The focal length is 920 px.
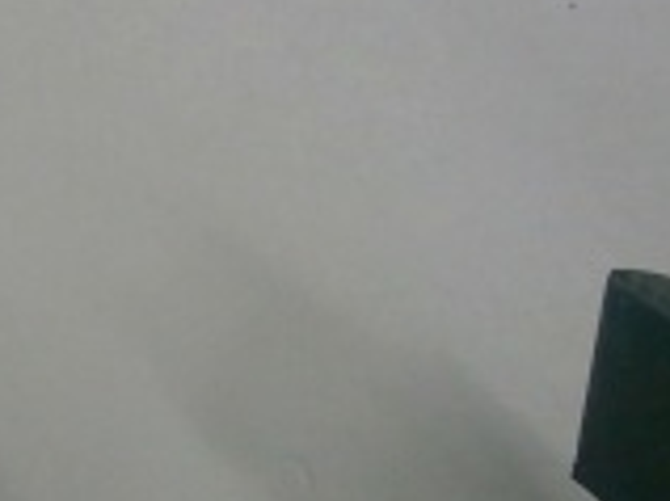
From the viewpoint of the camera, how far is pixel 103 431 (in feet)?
0.458

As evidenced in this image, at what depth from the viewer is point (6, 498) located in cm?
13.7

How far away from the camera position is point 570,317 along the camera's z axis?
0.138m

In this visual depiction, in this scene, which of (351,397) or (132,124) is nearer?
(351,397)

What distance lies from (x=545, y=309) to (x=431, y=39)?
0.052 metres

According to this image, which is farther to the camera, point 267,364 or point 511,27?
point 511,27

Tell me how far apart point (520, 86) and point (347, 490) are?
0.234 feet

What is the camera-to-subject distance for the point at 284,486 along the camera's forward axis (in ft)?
0.434

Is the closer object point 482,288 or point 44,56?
point 482,288

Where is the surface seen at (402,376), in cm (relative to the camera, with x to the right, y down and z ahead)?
(1.0, 1.9, 13.8)

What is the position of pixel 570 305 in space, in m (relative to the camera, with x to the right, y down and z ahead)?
(0.034, 0.008, 0.139)

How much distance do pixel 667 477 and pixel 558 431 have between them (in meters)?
0.040

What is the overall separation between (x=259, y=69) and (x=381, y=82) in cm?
2.2

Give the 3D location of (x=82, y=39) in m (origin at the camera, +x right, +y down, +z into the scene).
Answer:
(-0.049, -0.040, 0.176)

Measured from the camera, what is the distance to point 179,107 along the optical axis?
165 mm

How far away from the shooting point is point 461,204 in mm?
149

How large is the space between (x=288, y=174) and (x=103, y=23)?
0.052 meters

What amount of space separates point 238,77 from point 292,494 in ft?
0.248

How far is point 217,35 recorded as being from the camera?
171 millimetres

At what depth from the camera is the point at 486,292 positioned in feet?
0.465

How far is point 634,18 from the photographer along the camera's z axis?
0.160 m
